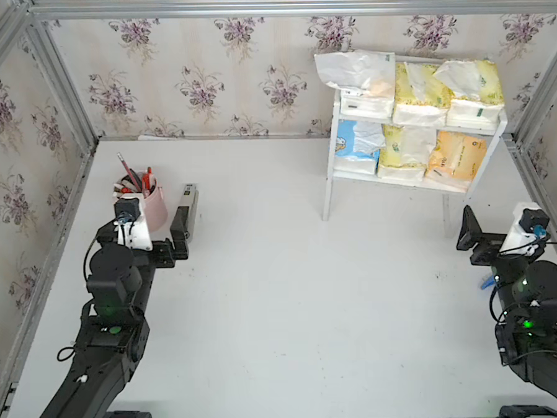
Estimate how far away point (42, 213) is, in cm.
101.7
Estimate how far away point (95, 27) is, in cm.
101.2
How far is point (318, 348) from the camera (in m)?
0.87
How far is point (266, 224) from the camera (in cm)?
105.7
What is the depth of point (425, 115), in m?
0.76
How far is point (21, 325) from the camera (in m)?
0.94
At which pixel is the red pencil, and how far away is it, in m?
(131, 172), 0.992 m
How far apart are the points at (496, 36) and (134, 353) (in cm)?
99.9
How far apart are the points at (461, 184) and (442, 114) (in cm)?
20.9
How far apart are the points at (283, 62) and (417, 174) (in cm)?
43.6
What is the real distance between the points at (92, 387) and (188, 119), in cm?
79.9
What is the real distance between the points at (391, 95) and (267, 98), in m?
0.48
